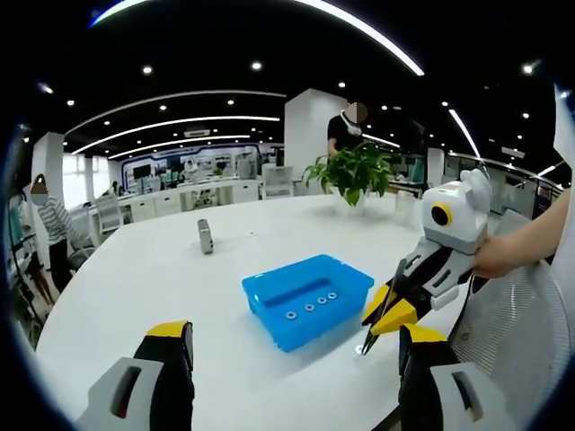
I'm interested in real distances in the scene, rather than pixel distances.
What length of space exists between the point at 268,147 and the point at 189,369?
540.6cm

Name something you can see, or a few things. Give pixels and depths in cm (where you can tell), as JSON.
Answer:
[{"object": "potted plant", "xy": [349, 171], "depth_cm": 67.0}, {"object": "container", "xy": [269, 310]}, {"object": "tweezers", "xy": [369, 340], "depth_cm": 17.0}]

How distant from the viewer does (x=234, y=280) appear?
1.170 feet

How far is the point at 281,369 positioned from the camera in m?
0.181

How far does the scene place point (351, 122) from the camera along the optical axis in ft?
4.531

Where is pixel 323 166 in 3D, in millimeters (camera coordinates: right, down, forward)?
(111, -297, 795)

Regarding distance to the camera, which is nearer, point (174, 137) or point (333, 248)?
point (333, 248)

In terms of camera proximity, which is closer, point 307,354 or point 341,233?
point 307,354

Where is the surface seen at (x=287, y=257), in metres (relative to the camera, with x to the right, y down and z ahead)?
(-0.028, 0.056, 0.455)

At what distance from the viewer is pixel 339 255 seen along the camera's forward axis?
46.3 cm

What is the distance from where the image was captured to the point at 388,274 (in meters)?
0.372

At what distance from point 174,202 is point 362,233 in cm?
238.3

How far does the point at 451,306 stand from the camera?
24.7 cm

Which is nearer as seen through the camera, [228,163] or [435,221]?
[435,221]

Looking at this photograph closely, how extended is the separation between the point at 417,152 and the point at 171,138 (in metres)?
5.607

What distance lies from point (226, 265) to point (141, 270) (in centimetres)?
24.4

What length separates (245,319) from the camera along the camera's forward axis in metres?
0.260

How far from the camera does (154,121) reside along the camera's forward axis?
2.932 metres
